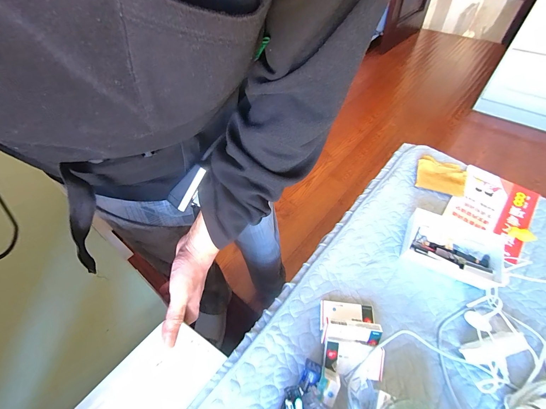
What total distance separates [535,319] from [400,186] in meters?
0.46

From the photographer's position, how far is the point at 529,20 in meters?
1.49

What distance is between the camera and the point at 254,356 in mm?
581

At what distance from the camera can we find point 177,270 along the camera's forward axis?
0.34 metres

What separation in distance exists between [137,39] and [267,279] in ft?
2.84

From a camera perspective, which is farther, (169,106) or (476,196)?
(476,196)

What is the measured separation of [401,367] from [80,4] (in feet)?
2.47

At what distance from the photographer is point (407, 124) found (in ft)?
5.57

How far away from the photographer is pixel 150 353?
0.34 metres

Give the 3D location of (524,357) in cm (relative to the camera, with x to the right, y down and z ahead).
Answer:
(54.2, 32.9, 56.2)

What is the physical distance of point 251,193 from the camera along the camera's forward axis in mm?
319

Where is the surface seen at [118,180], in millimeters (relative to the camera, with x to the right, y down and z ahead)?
(-215, -34, 365)

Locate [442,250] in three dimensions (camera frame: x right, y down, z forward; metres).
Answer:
(0.462, 0.125, 0.710)

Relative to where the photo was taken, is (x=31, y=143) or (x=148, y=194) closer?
(x=31, y=143)

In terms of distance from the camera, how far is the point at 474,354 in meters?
0.58

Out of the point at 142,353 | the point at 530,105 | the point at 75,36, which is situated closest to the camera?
the point at 75,36

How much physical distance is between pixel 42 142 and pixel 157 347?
274 mm

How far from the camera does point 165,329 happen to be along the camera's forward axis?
31.3cm

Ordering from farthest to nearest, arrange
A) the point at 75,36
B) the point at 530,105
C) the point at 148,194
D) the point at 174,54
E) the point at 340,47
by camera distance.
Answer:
the point at 530,105, the point at 148,194, the point at 340,47, the point at 174,54, the point at 75,36

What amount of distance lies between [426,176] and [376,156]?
2.569 feet

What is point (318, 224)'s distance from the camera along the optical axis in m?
1.38

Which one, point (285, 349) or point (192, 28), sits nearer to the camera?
point (192, 28)

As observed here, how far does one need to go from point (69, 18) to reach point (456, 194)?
95.9 cm
